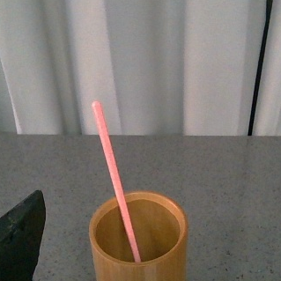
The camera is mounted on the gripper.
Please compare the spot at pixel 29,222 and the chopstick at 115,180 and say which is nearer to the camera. the spot at pixel 29,222
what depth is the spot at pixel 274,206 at 19.3 inches
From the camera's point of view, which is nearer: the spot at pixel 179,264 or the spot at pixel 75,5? the spot at pixel 179,264
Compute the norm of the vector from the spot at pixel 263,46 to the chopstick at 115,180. 16.2 inches
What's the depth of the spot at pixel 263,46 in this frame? 23.3 inches
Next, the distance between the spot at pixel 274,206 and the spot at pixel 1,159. 17.5 inches
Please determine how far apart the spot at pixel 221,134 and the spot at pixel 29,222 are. 23.2 inches
